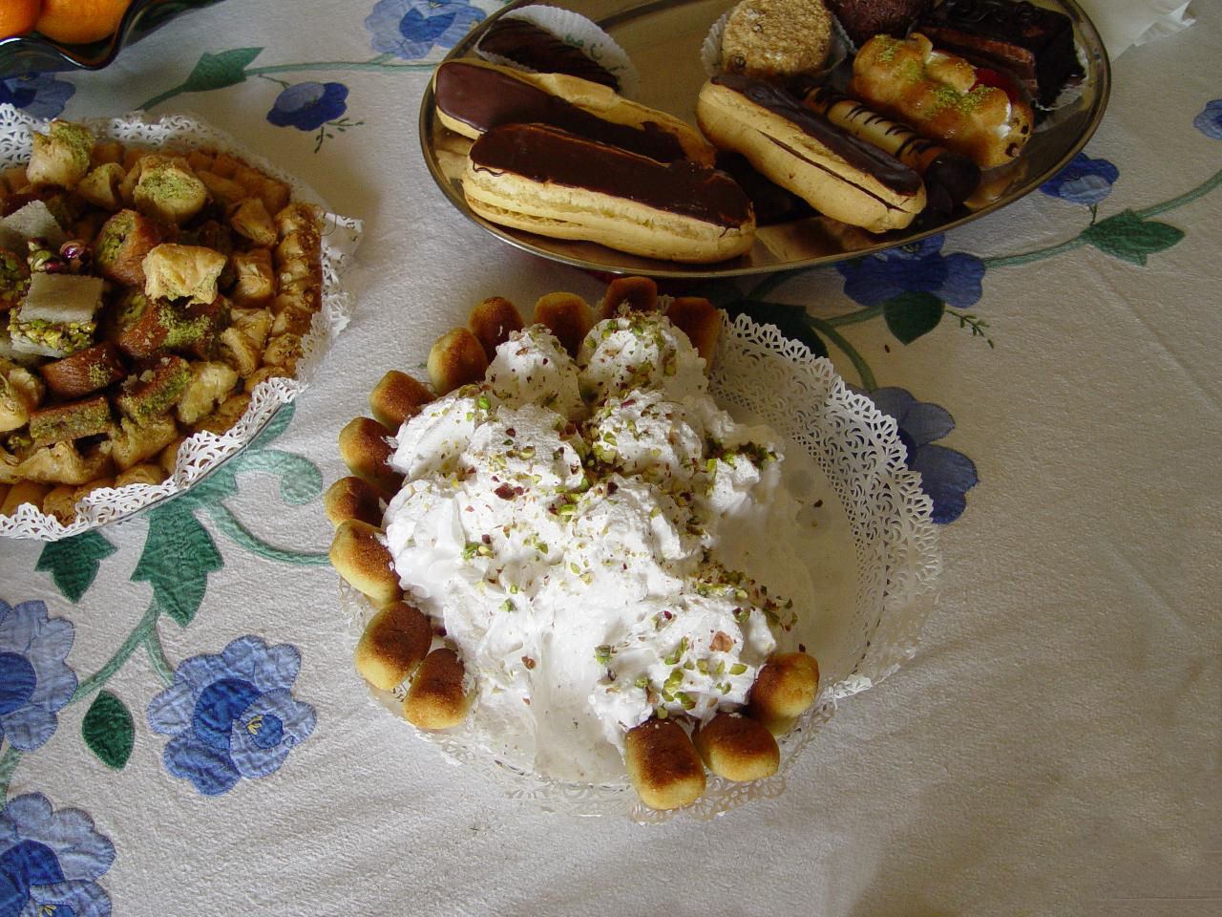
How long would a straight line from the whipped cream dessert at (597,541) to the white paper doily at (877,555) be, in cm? Somewhere around 15.1 centimetres.
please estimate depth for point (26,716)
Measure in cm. Point (26,716) sits about 63.5 centimetres away.
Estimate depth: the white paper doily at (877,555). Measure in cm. About 60.5 centimetres from the camera.
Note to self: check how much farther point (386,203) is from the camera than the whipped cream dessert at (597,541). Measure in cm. About 26.4 centimetres.
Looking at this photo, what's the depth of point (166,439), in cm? Roughly 66.4 centimetres.
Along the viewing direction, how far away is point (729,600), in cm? Point (729,600) sits about 54.4 centimetres away.
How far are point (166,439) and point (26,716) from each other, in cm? Close to 15.9 centimetres.
